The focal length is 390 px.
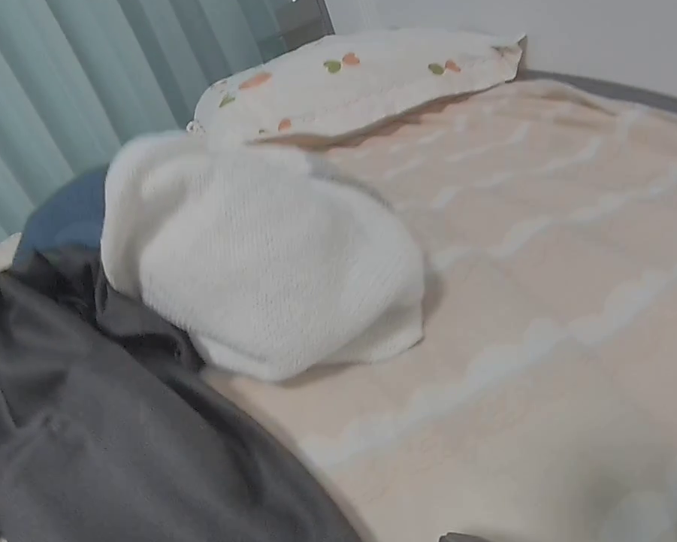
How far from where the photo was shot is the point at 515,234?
0.748ft

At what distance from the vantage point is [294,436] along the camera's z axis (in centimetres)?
14.3

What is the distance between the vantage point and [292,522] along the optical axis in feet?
0.329

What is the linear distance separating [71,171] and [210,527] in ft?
4.746

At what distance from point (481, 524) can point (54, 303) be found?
0.193 metres

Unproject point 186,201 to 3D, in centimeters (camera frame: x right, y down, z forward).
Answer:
(-6.1, -3.0, 15.2)

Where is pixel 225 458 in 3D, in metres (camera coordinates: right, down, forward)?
(-0.035, 0.060, 0.112)

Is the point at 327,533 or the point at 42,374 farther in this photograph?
the point at 42,374

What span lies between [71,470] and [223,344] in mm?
83

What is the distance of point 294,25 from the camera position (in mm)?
1074

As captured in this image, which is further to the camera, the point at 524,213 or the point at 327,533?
the point at 524,213

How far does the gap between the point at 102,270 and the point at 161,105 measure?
1.257 m

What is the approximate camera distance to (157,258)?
15.6cm

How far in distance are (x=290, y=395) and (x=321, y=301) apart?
0.145 feet

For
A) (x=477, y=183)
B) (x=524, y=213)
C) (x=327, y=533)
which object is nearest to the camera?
(x=327, y=533)

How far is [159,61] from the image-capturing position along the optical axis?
115.2 cm

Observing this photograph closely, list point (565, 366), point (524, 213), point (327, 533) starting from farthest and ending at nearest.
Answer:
point (524, 213), point (565, 366), point (327, 533)

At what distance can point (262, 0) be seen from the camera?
1.210 metres

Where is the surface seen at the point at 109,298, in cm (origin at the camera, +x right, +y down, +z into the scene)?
(-11.0, 1.0, 16.7)

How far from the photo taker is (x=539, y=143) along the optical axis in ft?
1.106

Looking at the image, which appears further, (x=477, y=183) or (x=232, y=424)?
(x=477, y=183)

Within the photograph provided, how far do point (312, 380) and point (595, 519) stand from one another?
0.119 meters

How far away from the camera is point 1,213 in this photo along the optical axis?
109.1 cm
